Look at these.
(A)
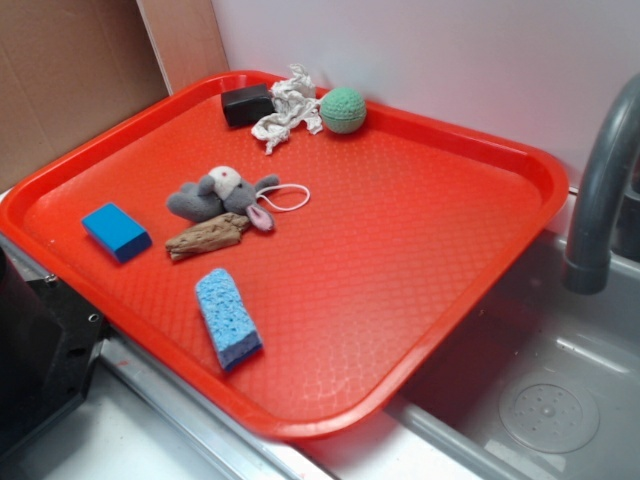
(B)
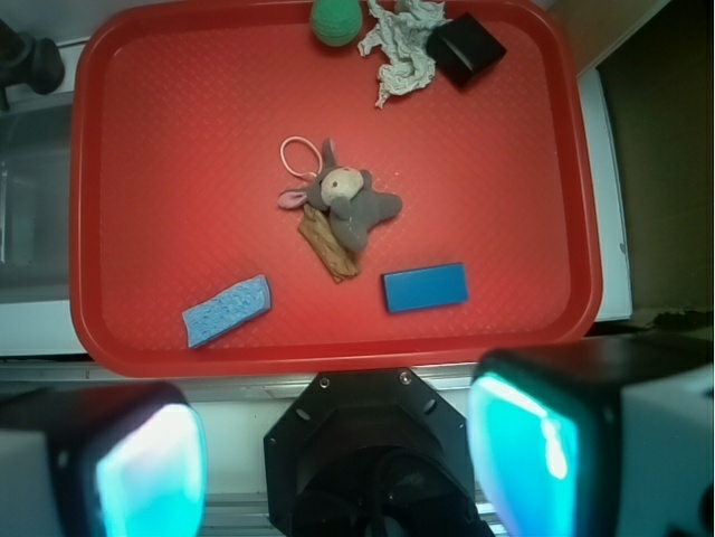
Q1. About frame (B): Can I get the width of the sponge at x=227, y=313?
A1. It's about 2.7 cm across.

